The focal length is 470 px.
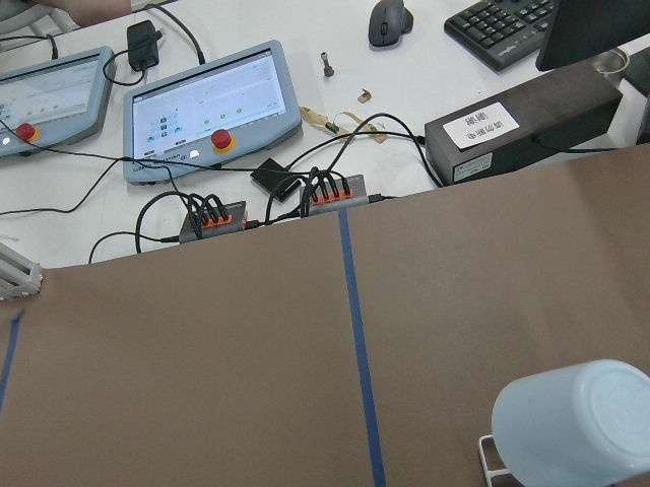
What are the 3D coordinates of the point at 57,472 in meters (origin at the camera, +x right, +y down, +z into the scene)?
(-0.262, 0.225, 0.455)

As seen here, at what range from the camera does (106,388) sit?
0.49m

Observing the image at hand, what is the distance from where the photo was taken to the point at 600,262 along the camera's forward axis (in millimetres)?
442

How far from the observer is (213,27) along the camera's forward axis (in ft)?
3.03

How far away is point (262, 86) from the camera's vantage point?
76.9cm

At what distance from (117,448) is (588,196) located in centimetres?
53.1

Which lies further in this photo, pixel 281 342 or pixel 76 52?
pixel 76 52

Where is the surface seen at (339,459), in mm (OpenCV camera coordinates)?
(12, 189, 408)

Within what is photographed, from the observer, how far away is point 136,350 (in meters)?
0.50

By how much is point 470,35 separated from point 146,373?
0.67m

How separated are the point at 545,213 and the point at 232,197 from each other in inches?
17.00

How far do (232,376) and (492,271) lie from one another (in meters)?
0.28

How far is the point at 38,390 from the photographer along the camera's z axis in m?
0.50

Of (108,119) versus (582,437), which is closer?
(582,437)

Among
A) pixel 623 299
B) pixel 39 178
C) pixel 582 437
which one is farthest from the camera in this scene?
pixel 39 178

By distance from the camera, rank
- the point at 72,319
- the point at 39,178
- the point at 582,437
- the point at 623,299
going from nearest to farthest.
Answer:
1. the point at 582,437
2. the point at 623,299
3. the point at 72,319
4. the point at 39,178

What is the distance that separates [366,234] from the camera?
1.671ft

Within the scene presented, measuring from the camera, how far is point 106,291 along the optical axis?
54.6 centimetres

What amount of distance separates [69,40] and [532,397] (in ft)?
3.73

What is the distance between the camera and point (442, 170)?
2.022ft

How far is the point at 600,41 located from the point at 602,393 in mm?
423

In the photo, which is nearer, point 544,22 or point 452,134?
point 452,134

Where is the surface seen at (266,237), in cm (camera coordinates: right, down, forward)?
(-6.8, -0.5, 53.5)
